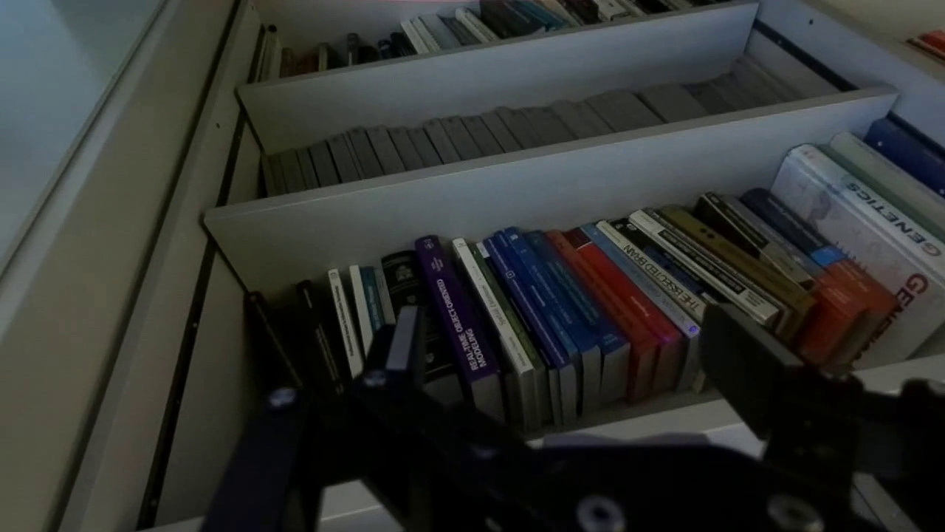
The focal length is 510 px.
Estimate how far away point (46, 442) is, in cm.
36.4
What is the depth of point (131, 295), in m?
0.51
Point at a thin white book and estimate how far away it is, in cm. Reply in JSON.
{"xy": [520, 377], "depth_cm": 64.1}
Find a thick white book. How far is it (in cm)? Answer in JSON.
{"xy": [877, 235], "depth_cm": 68.9}
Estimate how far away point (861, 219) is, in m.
0.70
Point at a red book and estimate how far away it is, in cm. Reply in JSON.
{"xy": [615, 281], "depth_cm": 74.6}
